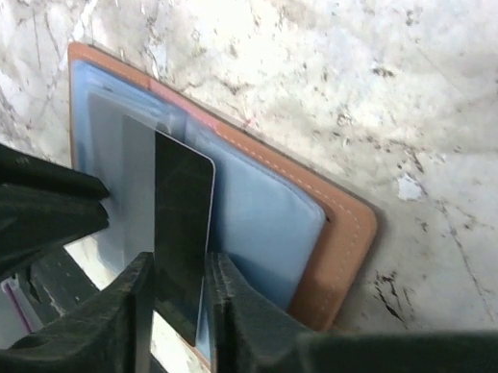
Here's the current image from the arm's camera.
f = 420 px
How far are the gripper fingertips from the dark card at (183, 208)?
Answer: about 2 centimetres
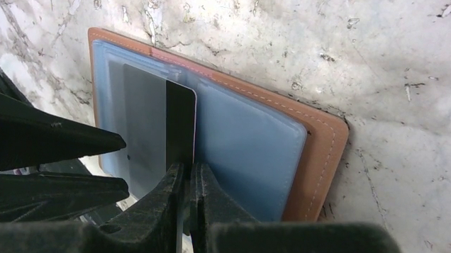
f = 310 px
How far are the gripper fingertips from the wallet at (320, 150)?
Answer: about 7 centimetres
